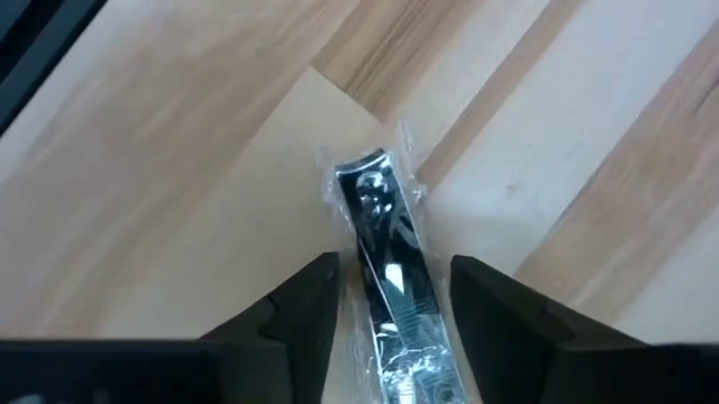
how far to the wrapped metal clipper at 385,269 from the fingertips 0.7cm
